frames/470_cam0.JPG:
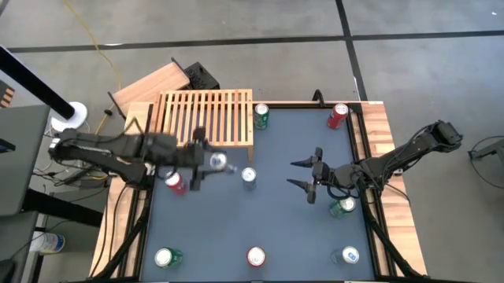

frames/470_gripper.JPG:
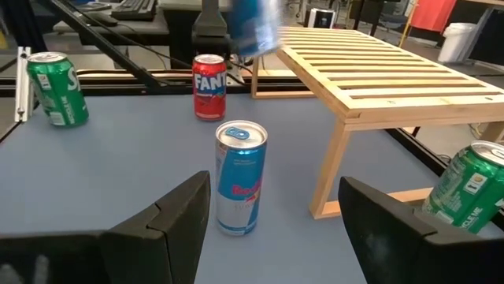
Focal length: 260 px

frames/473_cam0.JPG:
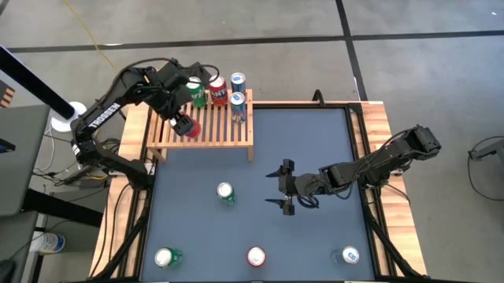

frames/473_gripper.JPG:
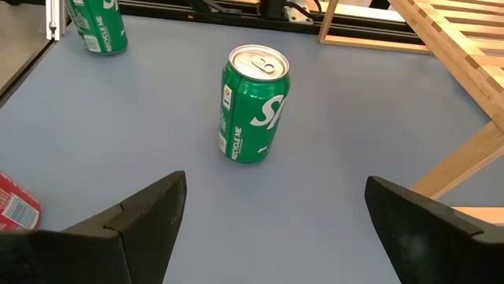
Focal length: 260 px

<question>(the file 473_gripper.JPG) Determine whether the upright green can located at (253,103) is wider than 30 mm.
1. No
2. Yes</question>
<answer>2</answer>
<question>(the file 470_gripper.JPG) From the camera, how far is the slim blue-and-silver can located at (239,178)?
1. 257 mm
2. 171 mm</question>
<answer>1</answer>
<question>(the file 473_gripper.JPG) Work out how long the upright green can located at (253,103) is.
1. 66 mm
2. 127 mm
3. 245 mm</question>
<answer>2</answer>
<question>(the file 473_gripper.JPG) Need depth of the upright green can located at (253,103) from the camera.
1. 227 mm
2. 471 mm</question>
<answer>1</answer>
